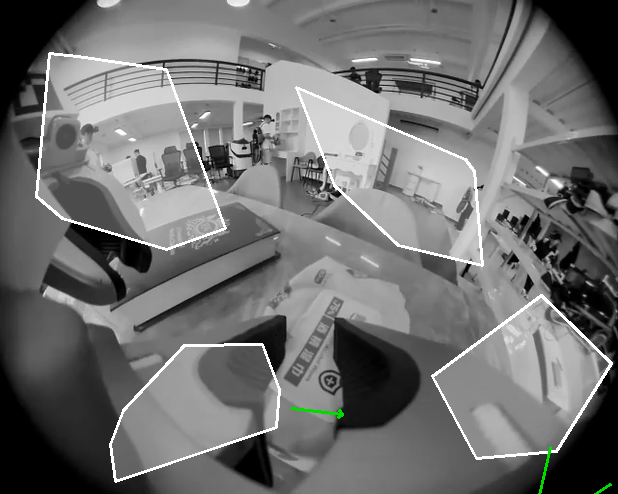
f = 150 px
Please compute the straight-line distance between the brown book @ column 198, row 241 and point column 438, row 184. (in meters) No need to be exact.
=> 6.1 meters
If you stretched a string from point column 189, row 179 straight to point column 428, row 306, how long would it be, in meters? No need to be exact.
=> 5.4 meters
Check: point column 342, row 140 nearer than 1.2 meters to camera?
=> no
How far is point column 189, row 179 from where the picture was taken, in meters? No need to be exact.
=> 3.4 meters
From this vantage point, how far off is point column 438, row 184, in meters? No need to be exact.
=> 3.7 meters
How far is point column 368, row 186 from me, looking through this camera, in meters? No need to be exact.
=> 2.8 meters
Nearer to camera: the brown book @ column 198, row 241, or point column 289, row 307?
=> point column 289, row 307
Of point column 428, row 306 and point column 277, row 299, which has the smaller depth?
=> point column 277, row 299
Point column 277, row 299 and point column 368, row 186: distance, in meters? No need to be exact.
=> 3.3 meters
